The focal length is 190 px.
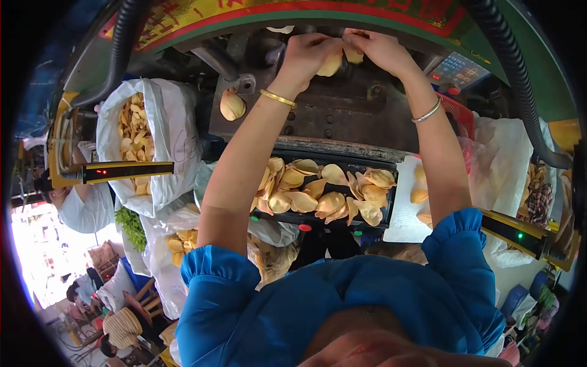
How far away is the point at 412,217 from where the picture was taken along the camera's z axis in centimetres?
53.6

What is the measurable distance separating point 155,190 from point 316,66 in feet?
1.658

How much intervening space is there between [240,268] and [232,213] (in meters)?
0.078

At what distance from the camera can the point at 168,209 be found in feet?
2.594

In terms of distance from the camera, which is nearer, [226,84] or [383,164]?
[226,84]

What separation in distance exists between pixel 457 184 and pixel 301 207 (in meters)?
0.393

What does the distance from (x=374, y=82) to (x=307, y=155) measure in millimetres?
284

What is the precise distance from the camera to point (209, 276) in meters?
0.181

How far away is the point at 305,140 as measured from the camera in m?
0.434

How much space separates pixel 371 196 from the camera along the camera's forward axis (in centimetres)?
47.4

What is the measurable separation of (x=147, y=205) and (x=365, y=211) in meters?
0.740

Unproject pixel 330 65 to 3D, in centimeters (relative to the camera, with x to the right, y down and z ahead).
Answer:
(4.9, -19.1, 24.7)

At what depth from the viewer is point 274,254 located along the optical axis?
81.0 centimetres

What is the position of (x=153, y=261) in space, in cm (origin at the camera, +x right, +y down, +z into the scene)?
(-68.9, 35.4, 64.4)

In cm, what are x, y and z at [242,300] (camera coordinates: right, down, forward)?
(-6.2, 12.4, 17.5)

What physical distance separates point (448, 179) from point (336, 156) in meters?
0.323

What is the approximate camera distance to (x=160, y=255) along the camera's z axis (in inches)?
28.73

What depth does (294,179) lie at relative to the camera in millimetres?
519

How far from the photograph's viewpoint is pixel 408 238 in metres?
0.541
